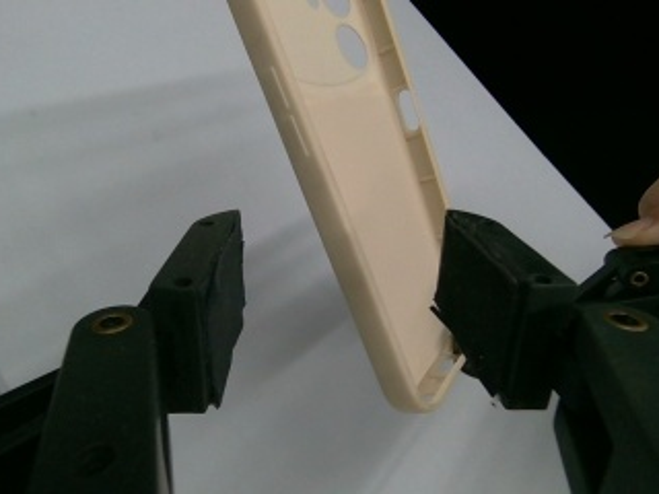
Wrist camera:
does the camera sit more than 9.5 centimeters from the case @ column 363, row 175
Format: JSON
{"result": true}
Camera-to-spot at pixel column 487, row 285 range (centimeters)? Roughly is fine. Format: JSON
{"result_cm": 9}
For my depth test, please say which of the spot at pixel column 254, row 77 and the spot at pixel column 382, row 381 is the farther object. Format: JSON
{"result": "spot at pixel column 254, row 77"}
Compute the depth of the spot at pixel column 377, row 398 in camera coordinates. [centimeters] Roughly is fine. Format: JSON
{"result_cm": 26}
Let me know the depth of the spot at pixel column 60, row 85. [centimeters] Roughly is fine. Format: JSON
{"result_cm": 25}
Which one is more in the foreground, the spot at pixel column 246, row 58 or the spot at pixel column 410, row 278? Format: JSON
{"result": "spot at pixel column 410, row 278"}
What distance is there between the spot at pixel column 246, row 58 and the spot at pixel column 60, row 85 (centimeters)? Roughly is fine. Format: JSON
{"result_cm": 14}
